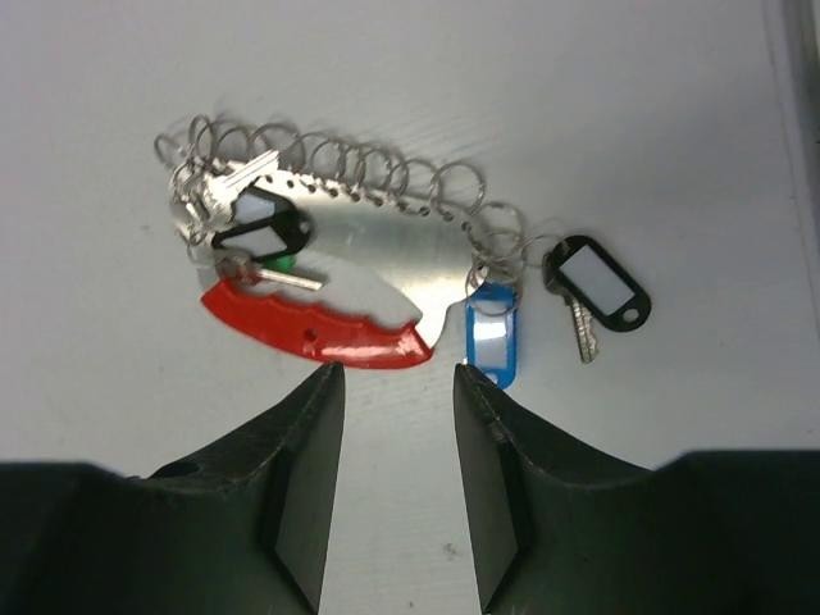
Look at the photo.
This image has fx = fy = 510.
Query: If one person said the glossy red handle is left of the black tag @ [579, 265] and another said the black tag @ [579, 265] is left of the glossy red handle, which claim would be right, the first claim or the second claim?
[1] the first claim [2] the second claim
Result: [1] the first claim
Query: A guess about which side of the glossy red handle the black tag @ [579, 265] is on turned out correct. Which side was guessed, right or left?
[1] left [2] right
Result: [2] right
